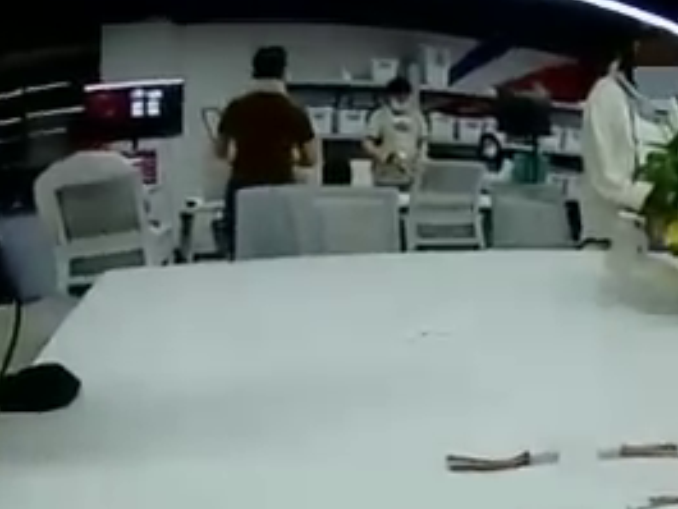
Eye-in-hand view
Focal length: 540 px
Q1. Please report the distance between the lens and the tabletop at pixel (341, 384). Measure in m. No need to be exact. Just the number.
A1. 0.5

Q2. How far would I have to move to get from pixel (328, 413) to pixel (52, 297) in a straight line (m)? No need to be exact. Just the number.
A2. 4.2

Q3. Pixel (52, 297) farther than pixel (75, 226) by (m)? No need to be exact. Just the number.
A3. 1.6

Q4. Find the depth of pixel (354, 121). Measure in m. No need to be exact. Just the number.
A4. 5.7

